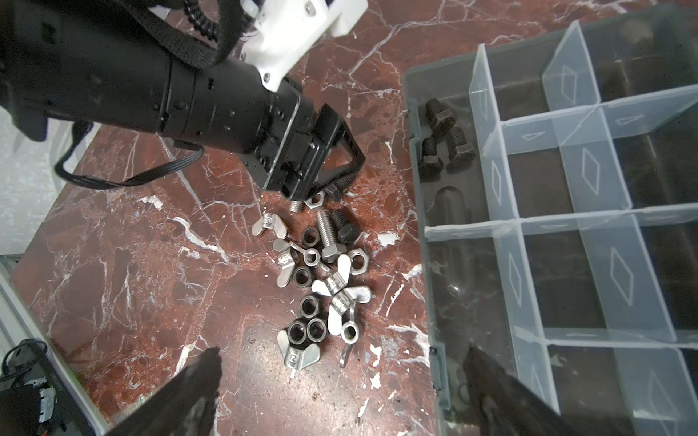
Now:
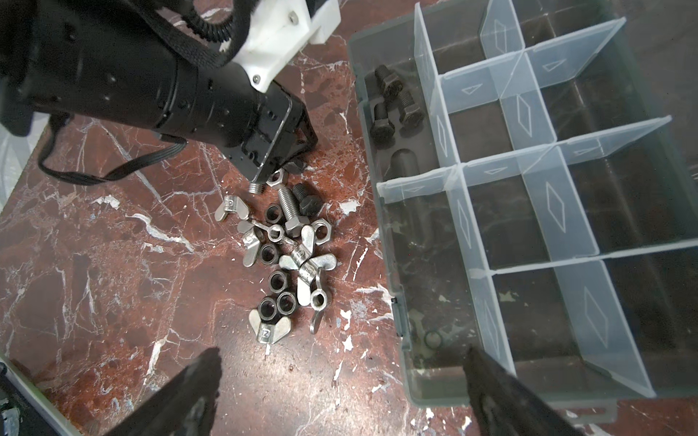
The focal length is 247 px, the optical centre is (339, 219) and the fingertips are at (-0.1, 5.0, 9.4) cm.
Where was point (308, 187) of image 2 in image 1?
[347, 214]
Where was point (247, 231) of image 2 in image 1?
[283, 251]
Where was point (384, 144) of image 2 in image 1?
[428, 179]
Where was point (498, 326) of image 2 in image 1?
[548, 397]
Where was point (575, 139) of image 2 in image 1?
[653, 209]
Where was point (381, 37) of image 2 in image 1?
[438, 72]
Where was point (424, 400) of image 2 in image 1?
out of view
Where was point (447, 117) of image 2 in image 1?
[507, 168]
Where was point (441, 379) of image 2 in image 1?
out of view
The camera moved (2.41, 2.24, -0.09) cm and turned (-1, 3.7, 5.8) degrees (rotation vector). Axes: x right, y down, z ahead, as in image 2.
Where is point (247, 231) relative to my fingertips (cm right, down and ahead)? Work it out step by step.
Same point in image 1: (283, 251)
Lens distortion: small
Corrected for the turn = (283, 251) rotated by (1, -3.7, -5.8) degrees = (270, 254)
Shift in x = 270 − 247 = 23 px
Pixels from centre = 270 − 339 = -69 px
Depth = (focal length × move right − pixels from centre × move ahead) / shift = (247 × 2.41 − (-69) × (-0.09)) / 23 = (595.27 − 6.21) / 23 = 589.06 / 23 = 25.6 cm
Right of the camera = (x − centre x) × depth / focal length = (247 − 339) × 25.6 / 247 = -9.5 cm
Down from the camera = (y − centre y) × depth / focal length = (231 − 219) × 25.6 / 247 = 1.2 cm
Offset = (right, down, depth) − fingertips = (-9.5, 1.2, 25.6) − (-0.1, 5.0, 9.4) = (-9.4, -3.8, 16.2) cm
Would closing now pinch that exact spot? no
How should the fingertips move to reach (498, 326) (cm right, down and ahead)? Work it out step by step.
Same point in image 1: (548, 397)
Lens distortion: small, but non-square pixels can throw off triangulation
Estimated depth ≈ 15.8 cm
Right of the camera ≈ 10.2 cm
Down from the camera ≈ 6.5 cm
Offset = (right, down, depth) − fingertips = (10.2, 6.5, 15.8) − (-0.1, 5.0, 9.4) = (10.3, 1.5, 6.4) cm
Would closing now pinch that exact spot? no
